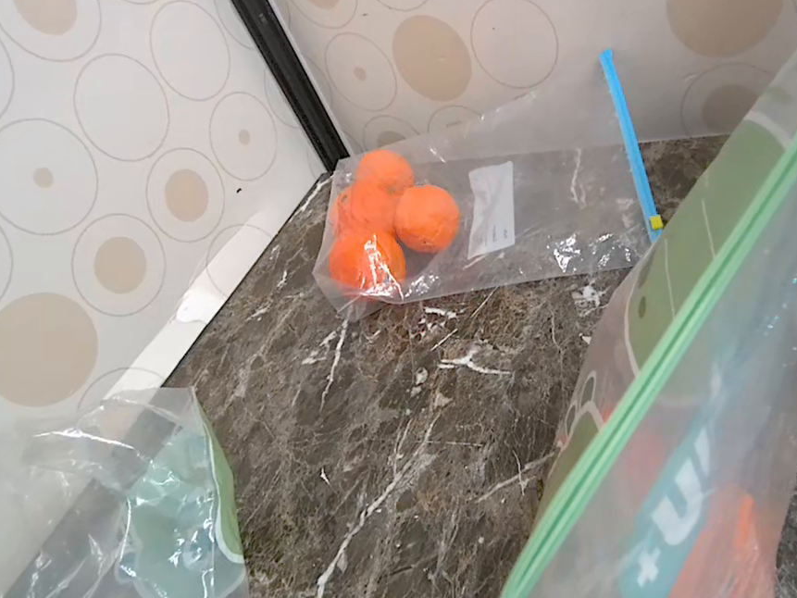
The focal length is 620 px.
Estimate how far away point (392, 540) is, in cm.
44.4
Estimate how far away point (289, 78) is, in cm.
83.5
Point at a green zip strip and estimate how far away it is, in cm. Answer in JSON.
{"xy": [537, 562], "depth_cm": 9.2}
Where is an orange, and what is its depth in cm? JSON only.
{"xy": [426, 218], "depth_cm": 62.1}
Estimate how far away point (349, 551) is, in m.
0.45
